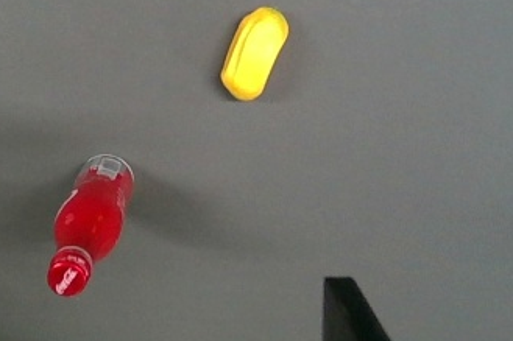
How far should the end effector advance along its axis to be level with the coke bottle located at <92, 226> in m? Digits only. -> 0.278
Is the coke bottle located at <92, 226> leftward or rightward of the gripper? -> left
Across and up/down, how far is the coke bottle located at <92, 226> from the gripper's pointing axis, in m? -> 0.054 left, then 0.089 down
